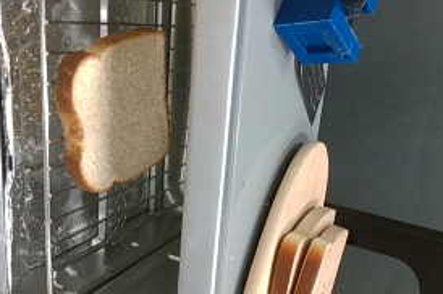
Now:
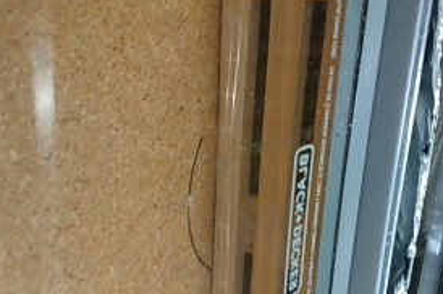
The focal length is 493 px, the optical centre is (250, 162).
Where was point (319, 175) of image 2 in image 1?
out of view
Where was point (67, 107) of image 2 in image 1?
out of view
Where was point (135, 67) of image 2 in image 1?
out of view
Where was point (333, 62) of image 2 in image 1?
out of view
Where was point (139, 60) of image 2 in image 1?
out of view
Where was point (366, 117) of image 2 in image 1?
out of view
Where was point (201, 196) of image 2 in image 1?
out of view
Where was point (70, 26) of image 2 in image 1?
out of view
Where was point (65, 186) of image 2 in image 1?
out of view
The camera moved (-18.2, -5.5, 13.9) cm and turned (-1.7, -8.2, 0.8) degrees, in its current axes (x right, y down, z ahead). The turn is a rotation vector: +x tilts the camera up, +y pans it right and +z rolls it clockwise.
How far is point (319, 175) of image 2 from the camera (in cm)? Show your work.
Match in image 1: out of view, so can't triangulate
Depth ≈ 18.0 cm
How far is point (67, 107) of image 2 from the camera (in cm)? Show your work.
Match in image 1: out of view, so can't triangulate
Depth ≈ 15.7 cm
